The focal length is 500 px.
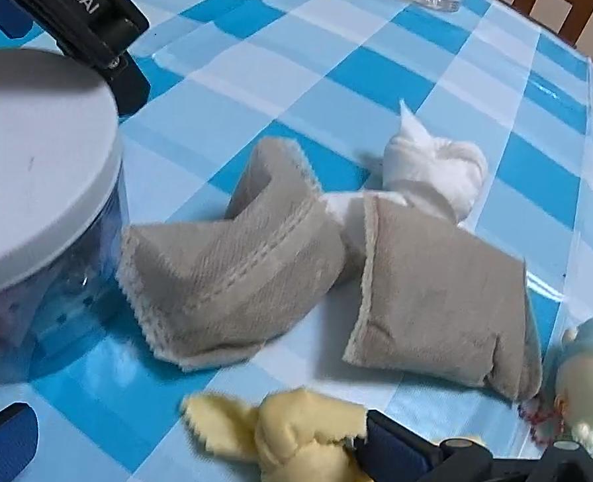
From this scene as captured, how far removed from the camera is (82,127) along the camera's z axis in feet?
0.39

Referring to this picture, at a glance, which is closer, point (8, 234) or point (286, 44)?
point (8, 234)

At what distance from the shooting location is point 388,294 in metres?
0.16

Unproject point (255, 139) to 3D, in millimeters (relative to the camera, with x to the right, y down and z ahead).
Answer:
(-18, -48, 227)

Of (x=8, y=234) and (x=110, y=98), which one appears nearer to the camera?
(x=8, y=234)

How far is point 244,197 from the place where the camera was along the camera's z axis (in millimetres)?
163

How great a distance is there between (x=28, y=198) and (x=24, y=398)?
7.4 centimetres

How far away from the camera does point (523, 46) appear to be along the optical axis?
37.5 cm

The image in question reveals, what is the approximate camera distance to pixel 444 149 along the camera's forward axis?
209mm

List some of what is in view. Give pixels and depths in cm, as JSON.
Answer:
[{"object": "knotted white cloth", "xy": [433, 168], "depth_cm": 19.3}, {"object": "yellow cloth", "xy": [304, 456], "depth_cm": 12.5}]

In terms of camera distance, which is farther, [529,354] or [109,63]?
[529,354]

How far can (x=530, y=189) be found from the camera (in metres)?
0.25

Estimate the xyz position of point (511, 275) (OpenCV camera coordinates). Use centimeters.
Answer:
(8.8, 1.2, 18.7)

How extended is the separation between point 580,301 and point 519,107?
149 mm

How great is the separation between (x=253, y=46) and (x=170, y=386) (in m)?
0.21

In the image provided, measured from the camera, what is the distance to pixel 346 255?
0.582 feet

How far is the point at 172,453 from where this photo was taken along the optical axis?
5.44 inches

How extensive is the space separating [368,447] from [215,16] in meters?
0.27
